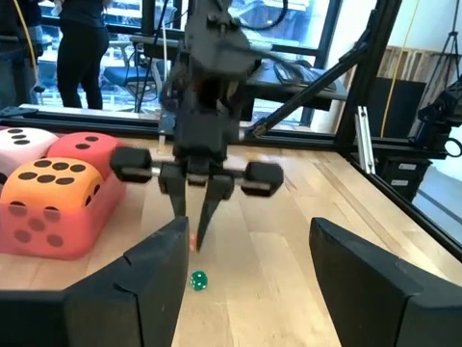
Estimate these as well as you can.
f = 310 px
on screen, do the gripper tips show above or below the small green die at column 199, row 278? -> above
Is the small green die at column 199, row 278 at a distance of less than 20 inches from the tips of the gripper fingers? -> yes
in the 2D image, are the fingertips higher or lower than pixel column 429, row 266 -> higher
